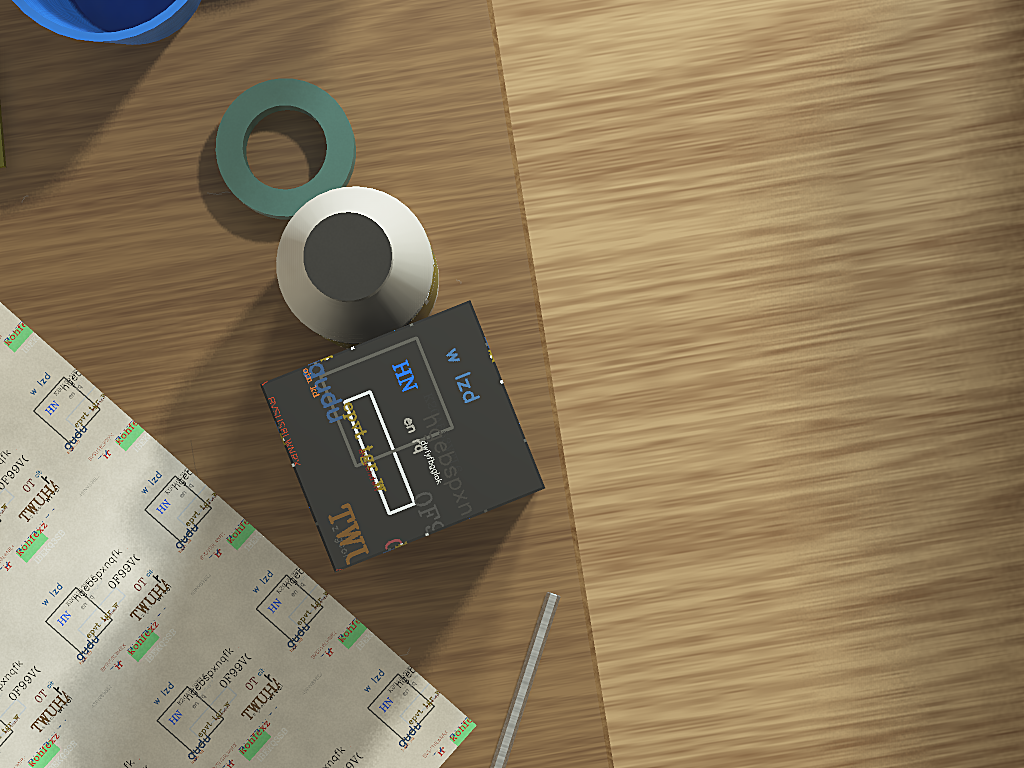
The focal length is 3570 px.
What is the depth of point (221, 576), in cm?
136.8
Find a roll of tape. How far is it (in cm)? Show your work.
Pixel: (262, 107)
Edge pixels: (225, 180), (342, 110)
Size in the image = sqrt((342 - 225)^2 + (180 - 110)^2) = 136 px
True size: about 5.2 cm
Depth = focal length * true size / size in the image = 3570 * 5.2 / 136 = 136.5 cm
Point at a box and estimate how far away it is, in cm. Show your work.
Pixel: (402, 436)
Edge pixels: (297, 478), (507, 394)
Size in the image = sqrt((507 - 297)^2 + (478 - 394)^2) = 226 px
True size: about 7.4 cm
Depth = focal length * true size / size in the image = 3570 * 7.4 / 226 = 116.9 cm
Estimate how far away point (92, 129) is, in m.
1.372
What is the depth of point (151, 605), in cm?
136.8
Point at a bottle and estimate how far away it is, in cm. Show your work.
Pixel: (356, 266)
Edge pixels: (282, 292), (425, 234)
Size in the image = sqrt((425 - 282)^2 + (292 - 234)^2) = 154 px
True size: about 5.4 cm
Depth = focal length * true size / size in the image = 3570 * 5.4 / 154 = 125.2 cm
